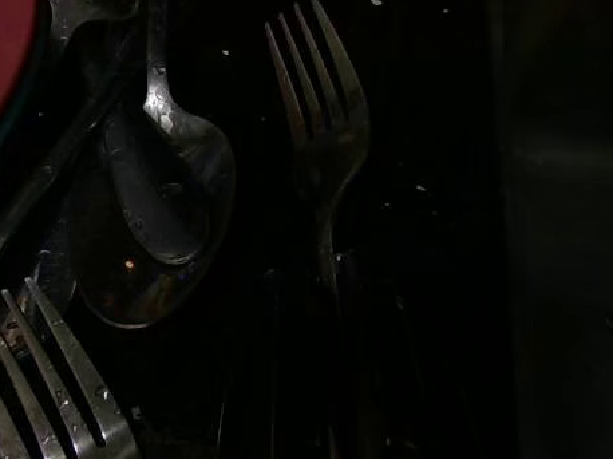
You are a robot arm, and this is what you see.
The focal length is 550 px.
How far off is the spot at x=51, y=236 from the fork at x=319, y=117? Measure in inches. roughly 2.8 inches
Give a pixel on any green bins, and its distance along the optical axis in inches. not found
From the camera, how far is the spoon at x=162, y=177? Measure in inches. roughly 5.4 inches
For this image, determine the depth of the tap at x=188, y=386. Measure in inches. not visible
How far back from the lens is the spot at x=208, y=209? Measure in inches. roughly 5.3 inches
